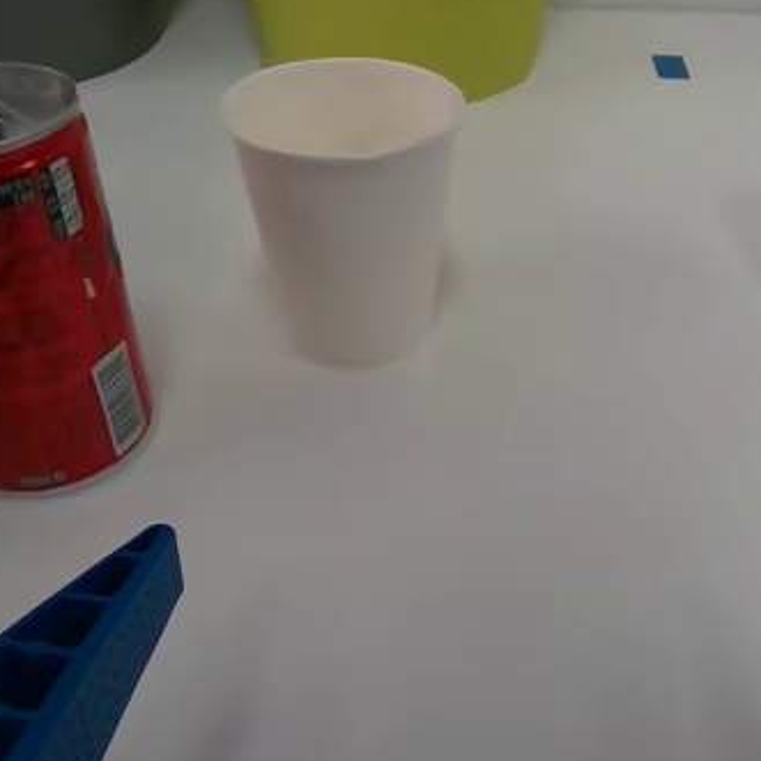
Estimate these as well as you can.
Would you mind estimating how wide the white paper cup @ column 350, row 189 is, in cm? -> 5.8 centimeters
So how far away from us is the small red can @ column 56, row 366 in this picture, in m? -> 0.220 meters
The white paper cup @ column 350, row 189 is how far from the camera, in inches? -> 9.7 inches
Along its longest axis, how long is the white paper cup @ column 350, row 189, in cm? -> 9.8 centimeters
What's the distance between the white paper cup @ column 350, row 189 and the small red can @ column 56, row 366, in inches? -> 3.4 inches
